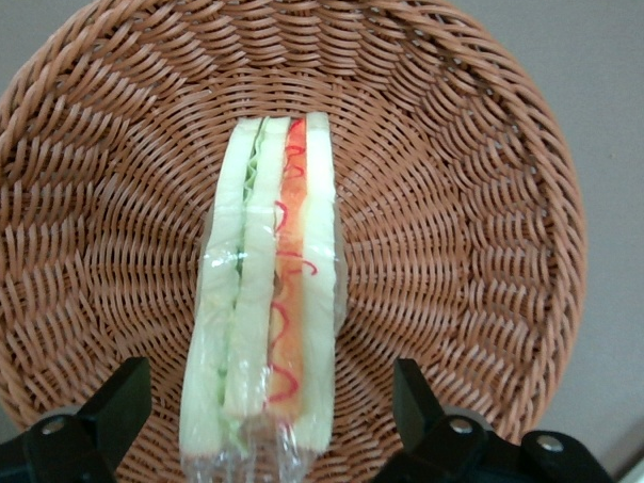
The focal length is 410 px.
**If you ran a tape measure from the lens to each object, which of the sandwich at (271, 303) or the basket weave at (473, 239) would give the larger reading?**
the basket weave

**If the sandwich at (271, 303) were pushed toward the right edge of the photo, would it get horizontally farther from the basket weave at (473, 239)?**
no

**Suppose I rotate this shot 90° clockwise to make it portrait. Will the basket weave at (473, 239) sit lower or higher in the frame than the sandwich at (271, 303)?**
lower

